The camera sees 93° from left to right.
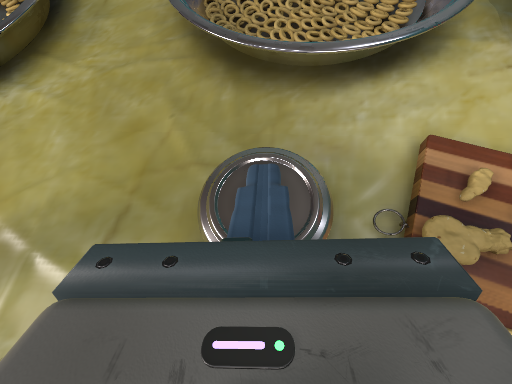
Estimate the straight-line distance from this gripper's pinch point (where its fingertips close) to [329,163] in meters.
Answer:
0.130

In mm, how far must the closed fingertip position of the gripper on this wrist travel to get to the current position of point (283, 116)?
162

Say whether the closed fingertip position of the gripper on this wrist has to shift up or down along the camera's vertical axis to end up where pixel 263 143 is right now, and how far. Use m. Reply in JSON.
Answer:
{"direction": "up", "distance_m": 0.047}

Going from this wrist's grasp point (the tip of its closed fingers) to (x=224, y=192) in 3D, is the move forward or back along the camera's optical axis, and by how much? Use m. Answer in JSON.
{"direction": "forward", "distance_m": 0.029}

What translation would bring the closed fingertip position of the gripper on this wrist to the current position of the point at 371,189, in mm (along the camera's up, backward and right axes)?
(-7, -88, 113)

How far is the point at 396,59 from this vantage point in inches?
12.78

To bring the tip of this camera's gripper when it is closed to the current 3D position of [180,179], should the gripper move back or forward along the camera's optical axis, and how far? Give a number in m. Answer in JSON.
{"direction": "forward", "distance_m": 0.112}

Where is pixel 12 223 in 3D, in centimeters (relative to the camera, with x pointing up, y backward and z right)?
(-3.4, -26.6, -26.5)

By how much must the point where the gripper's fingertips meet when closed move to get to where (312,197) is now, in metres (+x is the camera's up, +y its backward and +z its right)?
(-0.014, -0.020, 0.037)

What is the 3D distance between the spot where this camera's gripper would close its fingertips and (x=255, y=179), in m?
0.024

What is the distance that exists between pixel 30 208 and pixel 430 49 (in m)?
0.532

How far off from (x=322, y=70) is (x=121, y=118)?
0.273 meters

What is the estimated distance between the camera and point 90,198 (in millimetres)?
272

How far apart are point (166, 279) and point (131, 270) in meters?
0.012

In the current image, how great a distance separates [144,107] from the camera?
0.322 meters

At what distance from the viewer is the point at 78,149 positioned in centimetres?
30.5

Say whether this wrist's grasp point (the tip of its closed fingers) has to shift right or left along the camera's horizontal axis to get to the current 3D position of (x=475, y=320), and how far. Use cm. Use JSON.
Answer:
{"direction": "right", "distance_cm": 4.0}

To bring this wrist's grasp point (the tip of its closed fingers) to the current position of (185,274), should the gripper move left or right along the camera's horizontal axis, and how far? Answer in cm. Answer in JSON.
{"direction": "left", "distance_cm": 2.5}

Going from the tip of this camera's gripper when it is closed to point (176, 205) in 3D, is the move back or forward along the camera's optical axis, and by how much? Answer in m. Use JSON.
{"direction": "forward", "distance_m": 0.100}

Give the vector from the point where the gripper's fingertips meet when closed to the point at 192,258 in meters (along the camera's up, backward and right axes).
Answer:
(-0.030, 0.090, -0.025)
